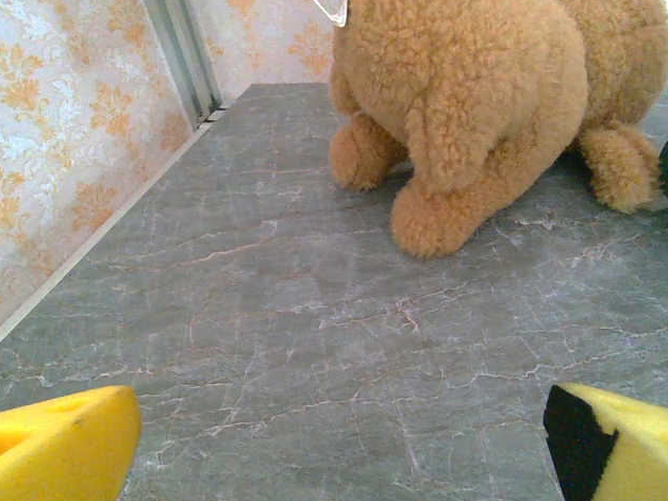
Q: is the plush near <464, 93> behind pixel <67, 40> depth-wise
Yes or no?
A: No.
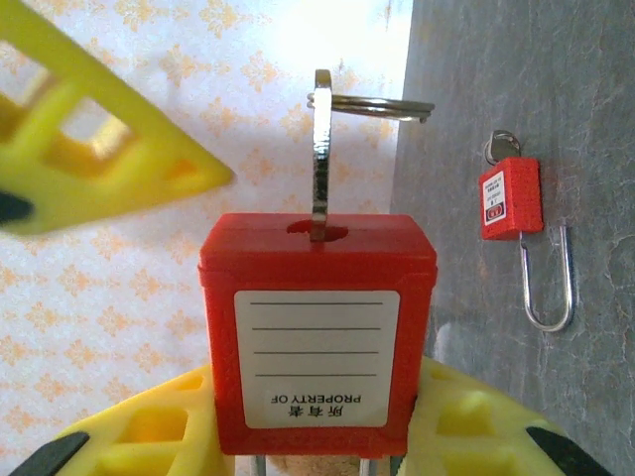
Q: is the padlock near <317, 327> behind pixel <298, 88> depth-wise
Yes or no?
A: No.
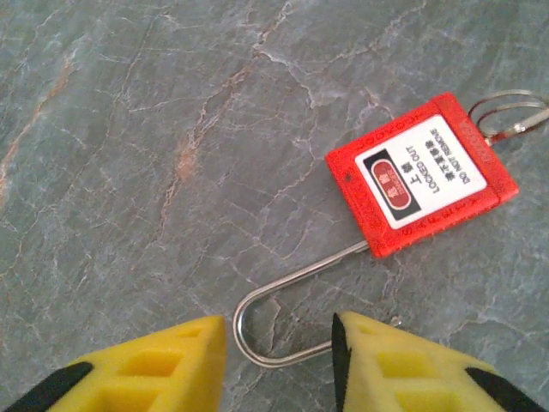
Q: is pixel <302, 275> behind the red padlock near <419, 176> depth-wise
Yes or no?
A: Yes.
